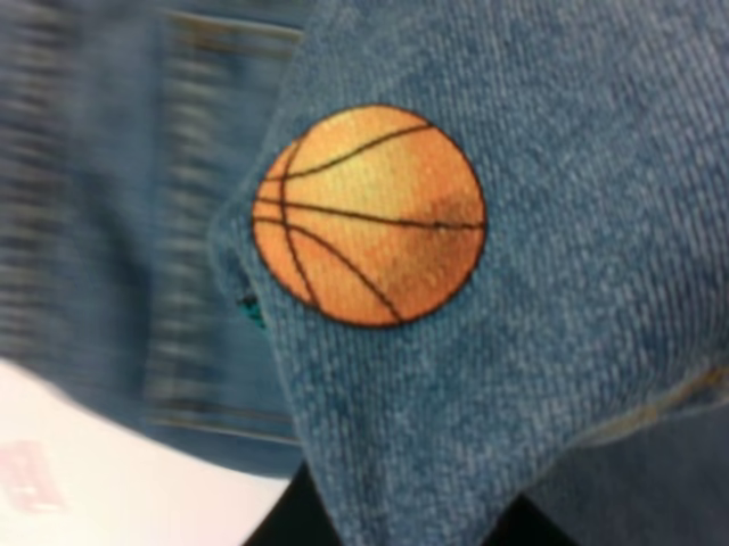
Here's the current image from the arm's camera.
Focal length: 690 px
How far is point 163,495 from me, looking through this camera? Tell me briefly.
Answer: Its depth is about 25.4 cm.
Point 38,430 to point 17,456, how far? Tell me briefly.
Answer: Estimated: 1.4 cm.
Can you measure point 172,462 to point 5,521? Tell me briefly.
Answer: 7.1 cm
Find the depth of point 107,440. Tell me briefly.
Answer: Estimated at 25.0 cm.
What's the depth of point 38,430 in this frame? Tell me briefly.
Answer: About 25.2 cm from the camera.
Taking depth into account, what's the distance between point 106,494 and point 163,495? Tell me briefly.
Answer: It comes to 2.1 cm.
